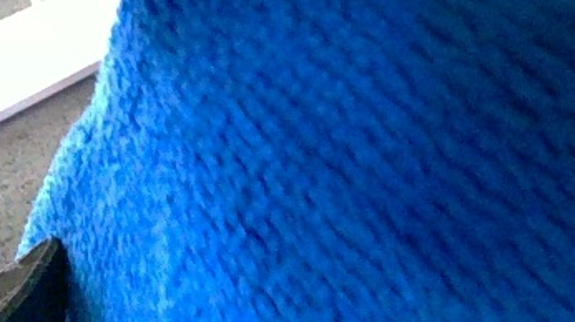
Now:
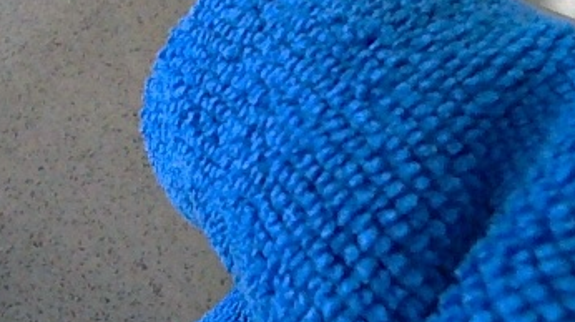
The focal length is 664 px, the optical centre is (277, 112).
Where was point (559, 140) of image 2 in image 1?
moved
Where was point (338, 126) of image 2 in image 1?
moved
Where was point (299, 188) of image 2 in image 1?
moved
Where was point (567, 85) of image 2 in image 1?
moved
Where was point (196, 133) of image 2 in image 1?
moved
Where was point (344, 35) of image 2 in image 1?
moved
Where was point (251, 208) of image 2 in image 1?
moved
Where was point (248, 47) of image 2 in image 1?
moved
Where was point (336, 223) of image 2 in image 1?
moved
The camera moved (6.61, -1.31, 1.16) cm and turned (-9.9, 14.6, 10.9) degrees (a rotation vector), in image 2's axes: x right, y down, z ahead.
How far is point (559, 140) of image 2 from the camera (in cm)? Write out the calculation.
In image 1: it moved, so can't triangulate
Estimated depth ≈ 6.1 cm
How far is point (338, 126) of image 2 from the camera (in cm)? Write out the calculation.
In image 1: it moved, so can't triangulate
Estimated depth ≈ 6.4 cm
